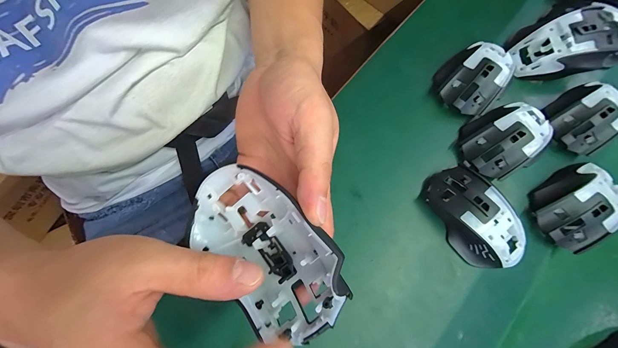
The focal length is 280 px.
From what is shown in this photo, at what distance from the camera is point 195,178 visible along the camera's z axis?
354 millimetres

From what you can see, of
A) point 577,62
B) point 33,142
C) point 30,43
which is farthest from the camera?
point 577,62

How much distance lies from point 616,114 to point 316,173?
0.370 meters

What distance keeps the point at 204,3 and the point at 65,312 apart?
24.9 cm

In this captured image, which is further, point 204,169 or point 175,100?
point 204,169

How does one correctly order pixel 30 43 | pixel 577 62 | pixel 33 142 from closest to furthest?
1. pixel 30 43
2. pixel 33 142
3. pixel 577 62

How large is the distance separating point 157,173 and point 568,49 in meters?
0.508

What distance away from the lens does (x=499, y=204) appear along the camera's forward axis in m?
0.283

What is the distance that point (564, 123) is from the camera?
326 mm

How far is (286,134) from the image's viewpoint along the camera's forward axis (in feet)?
0.605

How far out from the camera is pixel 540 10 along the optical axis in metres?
0.393

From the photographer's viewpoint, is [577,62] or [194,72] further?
[577,62]

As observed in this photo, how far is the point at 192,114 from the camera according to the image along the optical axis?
304 millimetres

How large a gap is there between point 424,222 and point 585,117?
219 millimetres

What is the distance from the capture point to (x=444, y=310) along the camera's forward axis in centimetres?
29.0

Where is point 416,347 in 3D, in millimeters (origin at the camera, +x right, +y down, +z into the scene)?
(107, 173, 279)

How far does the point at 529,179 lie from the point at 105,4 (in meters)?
0.453

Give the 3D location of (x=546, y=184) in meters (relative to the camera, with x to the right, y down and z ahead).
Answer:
(0.266, 0.012, 0.314)

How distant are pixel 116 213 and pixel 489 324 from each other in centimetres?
45.5

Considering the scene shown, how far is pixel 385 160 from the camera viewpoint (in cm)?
33.6

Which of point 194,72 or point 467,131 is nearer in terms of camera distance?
point 194,72

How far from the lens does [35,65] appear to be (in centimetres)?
20.7

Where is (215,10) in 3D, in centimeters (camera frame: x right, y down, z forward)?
(-8.9, -15.6, 26.9)
